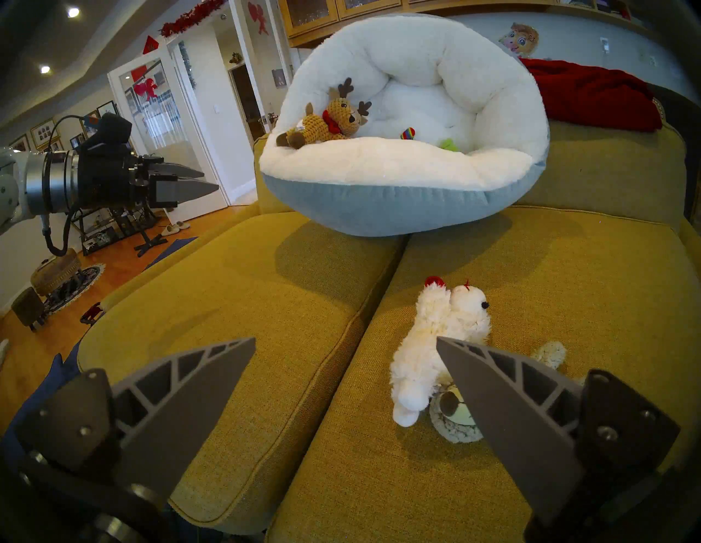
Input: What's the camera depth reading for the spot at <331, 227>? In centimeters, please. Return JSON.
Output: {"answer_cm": 46}
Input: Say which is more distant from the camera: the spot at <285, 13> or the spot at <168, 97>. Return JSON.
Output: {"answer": "spot at <168, 97>"}
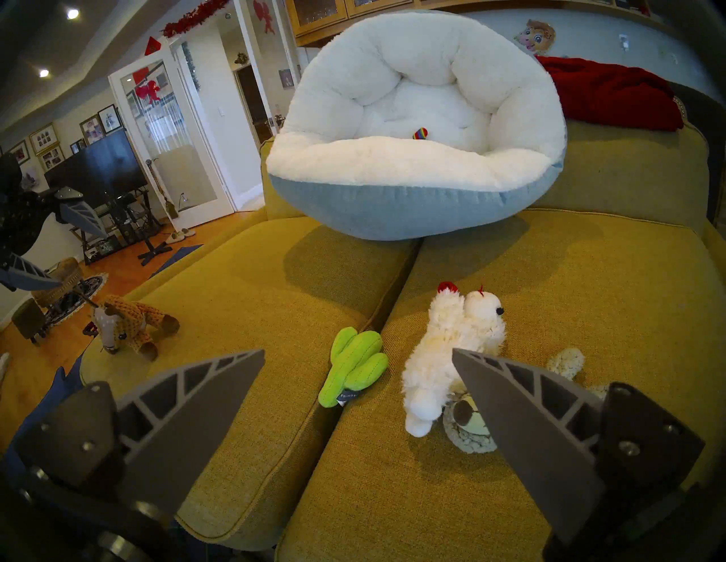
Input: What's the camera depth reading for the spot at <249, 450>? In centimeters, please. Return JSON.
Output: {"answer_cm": 27}
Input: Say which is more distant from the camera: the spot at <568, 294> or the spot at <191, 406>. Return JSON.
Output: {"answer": "spot at <568, 294>"}
